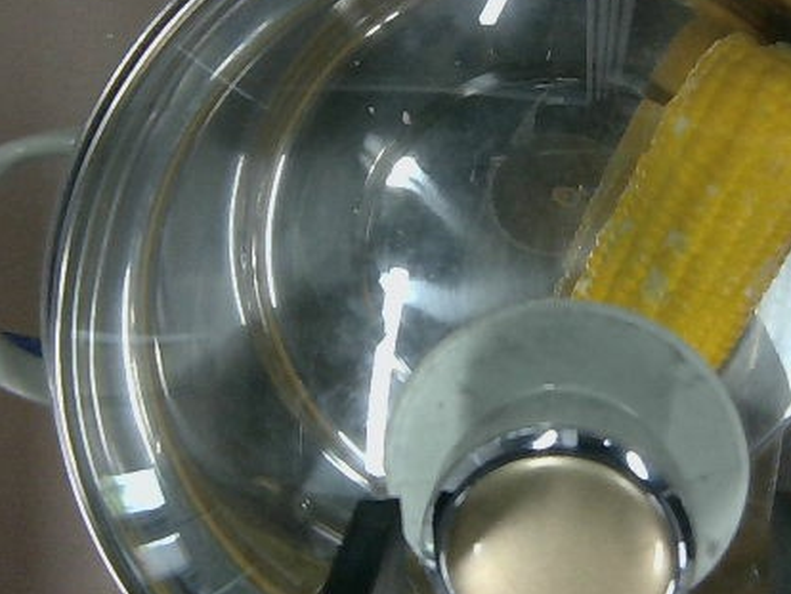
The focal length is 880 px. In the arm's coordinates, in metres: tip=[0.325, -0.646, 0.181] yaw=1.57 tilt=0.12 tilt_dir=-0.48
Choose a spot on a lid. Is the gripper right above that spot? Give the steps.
Lid: pixel (344, 157)
Going straight down, the gripper lands at: (587, 541)
Error right in the picture ≈ -0.074 m
Error up in the picture ≈ 0.053 m
Picture right, in the arm's axes = (cos(yaw), sin(yaw)) = (cos(1.57), sin(1.57)) = (0.001, 1.000)
Picture up, in the arm's axes = (-sin(yaw), cos(yaw)) = (-1.000, 0.001)
Move = error right × picture right + error up × picture up = -0.074 × (0.001, 1.000) + 0.053 × (-1.000, 0.001) = (-0.053, -0.074) m
Target = tip + move = (0.325, -0.646) + (-0.053, -0.074) = (0.272, -0.720) m
Length of the move = √((-0.053)² + (-0.074)²) = 0.091 m
Lined up (within 0.02 m)? 0.091 ≥ 0.02, so no
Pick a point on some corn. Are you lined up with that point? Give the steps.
Corn: pixel (751, 144)
Going straight down, the gripper lands at: (587, 541)
Error right in the picture ≈ 0.044 m
Error up in the picture ≈ 0.062 m
Picture right, in the arm's axes = (cos(yaw), sin(yaw)) = (cos(1.57), sin(1.57)) = (0.001, 1.000)
Picture up, in the arm's axes = (-sin(yaw), cos(yaw)) = (-1.000, 0.001)
Move = error right × picture right + error up × picture up = 0.044 × (0.001, 1.000) + 0.062 × (-1.000, 0.001) = (-0.062, 0.044) m
Target = tip + move = (0.325, -0.646) + (-0.062, 0.044) = (0.263, -0.602) m
Length of the move = √((-0.062)² + 0.044²) = 0.076 m
Lined up (within 0.02 m)? 0.076 ≥ 0.02, so no
